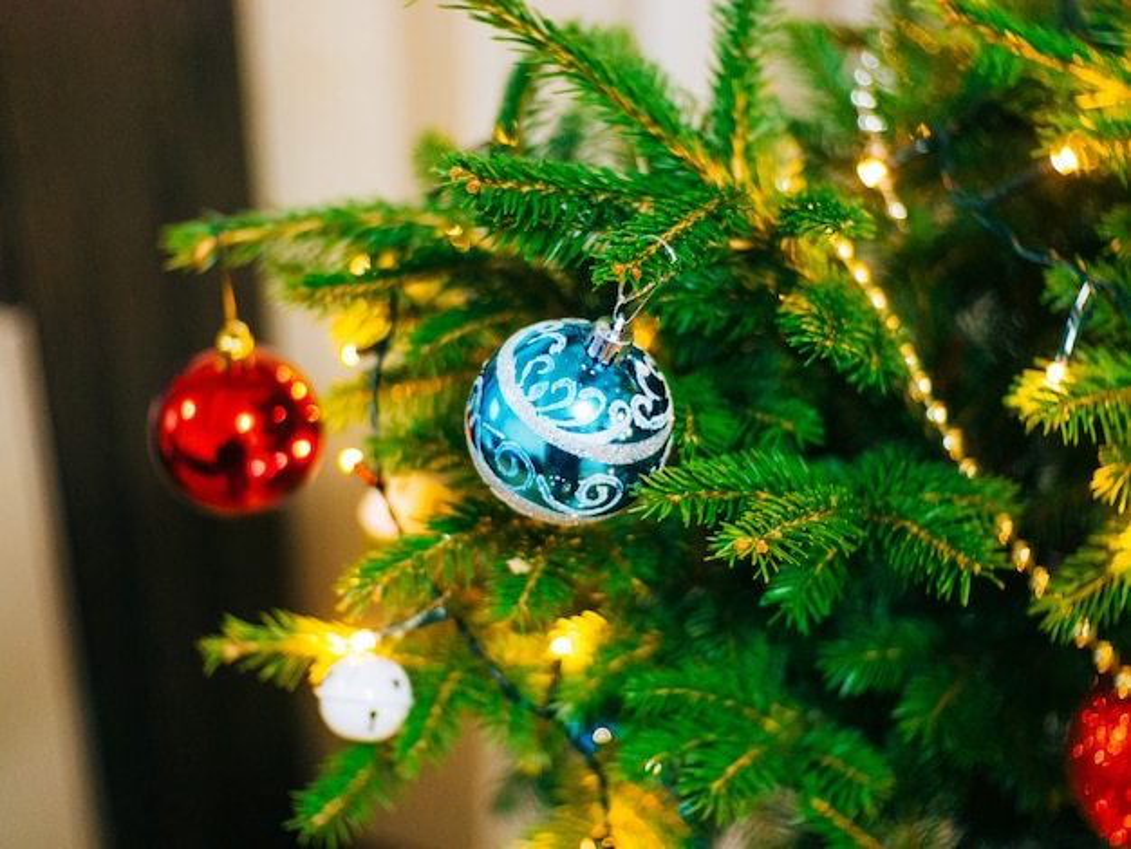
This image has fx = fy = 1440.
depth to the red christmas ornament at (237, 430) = 57.8 cm.
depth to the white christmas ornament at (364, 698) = 51.4 cm.
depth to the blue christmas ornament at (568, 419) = 42.3 cm.
